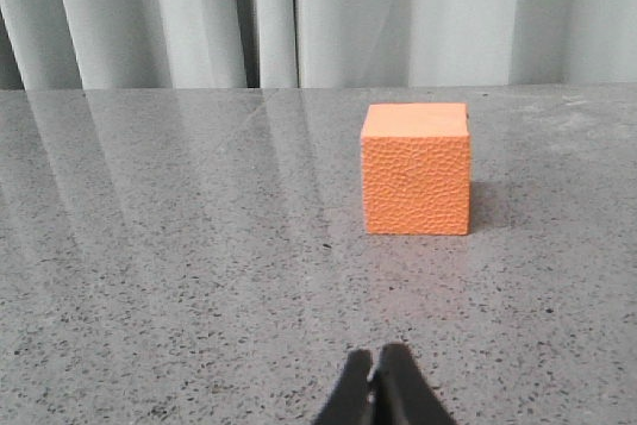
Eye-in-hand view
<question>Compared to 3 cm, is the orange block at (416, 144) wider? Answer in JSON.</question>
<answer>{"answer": true}</answer>
